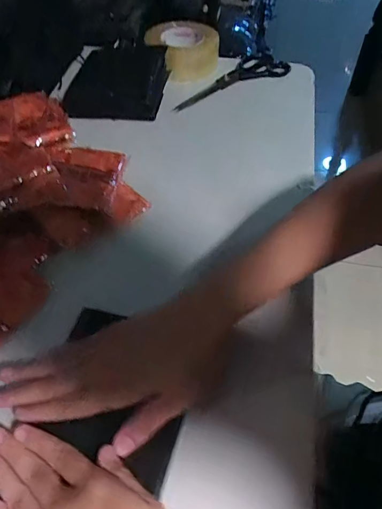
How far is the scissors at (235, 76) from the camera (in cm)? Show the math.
Edges: (173, 108), (290, 68)
Actual span parallel to the image plane ≈ 21.4 cm
Apparent span = √((290 − 173)² + (108 − 68)²) = 124 px
Focal length ≈ 400 px
Distance = focal length × actual span ÷ apparent span = 400 × 21.4 ÷ 124 = 69.0 cm
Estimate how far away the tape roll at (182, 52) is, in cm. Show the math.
Edges: (144, 41), (219, 41)
Actual span parallel to the image plane ≈ 13.4 cm
Apparent span = 219 − 144 = 75 px
Distance = focal length × actual span ÷ apparent span = 400 × 13.4 ÷ 75 = 71.5 cm
